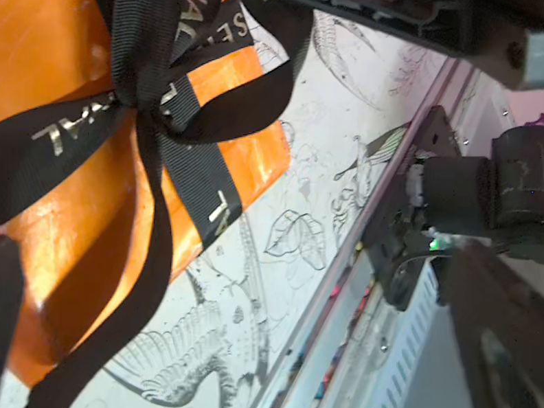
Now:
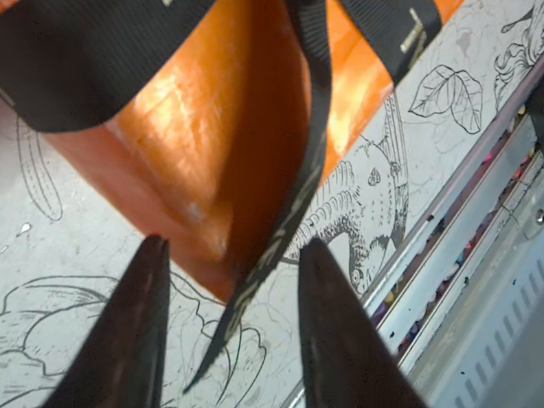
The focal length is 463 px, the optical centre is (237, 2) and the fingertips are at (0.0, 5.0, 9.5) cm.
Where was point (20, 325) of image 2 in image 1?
out of view
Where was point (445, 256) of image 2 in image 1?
[305, 391]
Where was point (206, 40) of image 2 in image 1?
[76, 184]
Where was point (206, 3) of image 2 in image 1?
[81, 159]
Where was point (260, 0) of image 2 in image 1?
[116, 166]
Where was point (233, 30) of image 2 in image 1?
[94, 182]
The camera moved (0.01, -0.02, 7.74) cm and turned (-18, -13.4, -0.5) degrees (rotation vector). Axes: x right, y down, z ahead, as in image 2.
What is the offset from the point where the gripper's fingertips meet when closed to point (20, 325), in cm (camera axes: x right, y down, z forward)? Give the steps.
Same point in image 1: out of view, so can't triangulate
Depth by eye ≈ 15.3 cm
Right of the camera ≈ -7.2 cm
Down from the camera ≈ 10.0 cm
Offset = (right, down, depth) − fingertips = (-7.2, 10.0, 15.3) − (0.0, 5.0, 9.5) = (-7.2, 5.0, 5.8) cm
Would the fingertips close on that exact spot? no
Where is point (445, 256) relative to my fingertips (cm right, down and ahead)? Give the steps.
Same point in image 1: (305, 391)
Lens distortion: small, but non-square pixels can throw off triangulation
Depth by eye ≈ 26.5 cm
Right of the camera ≈ 12.0 cm
Down from the camera ≈ 13.7 cm
Offset = (right, down, depth) − fingertips = (12.0, 13.7, 26.5) − (0.0, 5.0, 9.5) = (12.0, 8.7, 17.0) cm
Would the fingertips close on that exact spot? no
